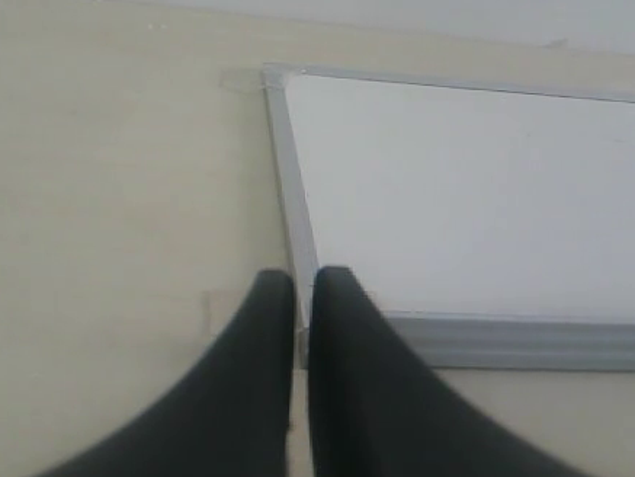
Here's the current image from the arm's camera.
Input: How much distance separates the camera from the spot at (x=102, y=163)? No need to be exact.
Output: 0.44 meters
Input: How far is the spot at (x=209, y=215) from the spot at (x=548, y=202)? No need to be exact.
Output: 0.21 meters
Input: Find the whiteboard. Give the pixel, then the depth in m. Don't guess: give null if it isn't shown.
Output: (x=513, y=195), 0.46 meters
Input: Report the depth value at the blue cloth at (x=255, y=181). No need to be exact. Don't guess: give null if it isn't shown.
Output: null
